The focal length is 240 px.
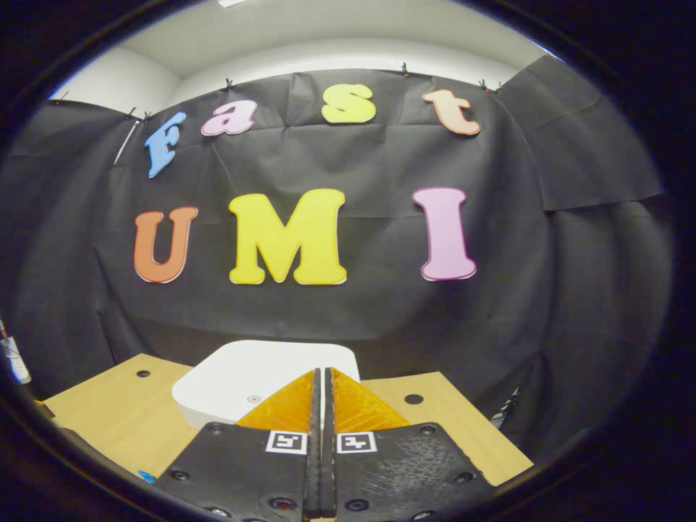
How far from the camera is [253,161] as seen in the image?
63.3cm

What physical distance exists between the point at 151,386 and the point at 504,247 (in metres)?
1.193

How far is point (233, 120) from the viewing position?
2.072 ft

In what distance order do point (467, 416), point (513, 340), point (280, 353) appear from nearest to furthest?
point (280, 353) < point (467, 416) < point (513, 340)

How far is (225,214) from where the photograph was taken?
62.7 cm

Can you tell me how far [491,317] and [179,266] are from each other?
100.9cm

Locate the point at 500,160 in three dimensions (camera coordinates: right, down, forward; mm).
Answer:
(518, -381, 577)

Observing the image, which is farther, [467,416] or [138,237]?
[138,237]

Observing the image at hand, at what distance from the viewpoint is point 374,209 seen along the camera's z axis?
2.059ft

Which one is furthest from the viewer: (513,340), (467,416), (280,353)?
(513,340)

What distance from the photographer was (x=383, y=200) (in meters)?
0.628

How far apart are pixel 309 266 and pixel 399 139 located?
532 mm

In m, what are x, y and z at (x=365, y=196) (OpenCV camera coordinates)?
(0.050, -0.204, 0.631)

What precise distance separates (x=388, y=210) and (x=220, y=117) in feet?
2.505

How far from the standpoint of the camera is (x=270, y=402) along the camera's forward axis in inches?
3.63

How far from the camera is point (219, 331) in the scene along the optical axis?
603mm

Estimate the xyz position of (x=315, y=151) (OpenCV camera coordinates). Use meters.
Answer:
(-0.095, -0.389, 0.645)

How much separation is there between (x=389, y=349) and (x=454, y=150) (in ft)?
2.365

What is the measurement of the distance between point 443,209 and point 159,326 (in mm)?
1023

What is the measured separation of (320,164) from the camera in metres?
0.643

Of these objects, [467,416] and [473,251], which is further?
[473,251]

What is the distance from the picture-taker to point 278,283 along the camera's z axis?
0.627m

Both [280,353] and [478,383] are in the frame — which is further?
[478,383]
